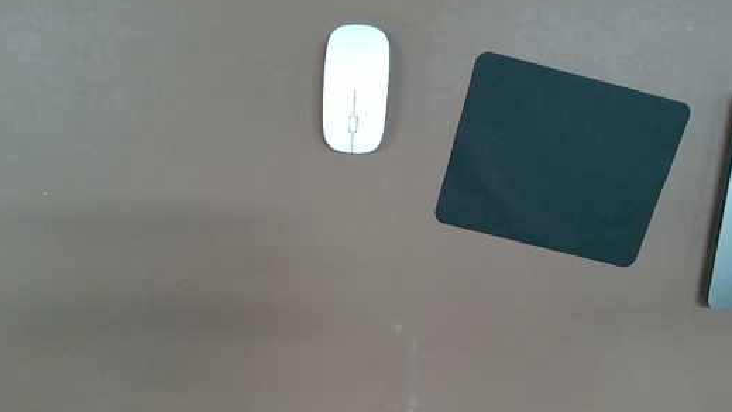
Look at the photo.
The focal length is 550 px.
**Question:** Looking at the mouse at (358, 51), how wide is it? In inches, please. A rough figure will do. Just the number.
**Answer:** 2

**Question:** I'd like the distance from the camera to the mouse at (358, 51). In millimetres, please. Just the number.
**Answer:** 484

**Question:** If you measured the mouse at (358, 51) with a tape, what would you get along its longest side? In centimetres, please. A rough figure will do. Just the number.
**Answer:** 11

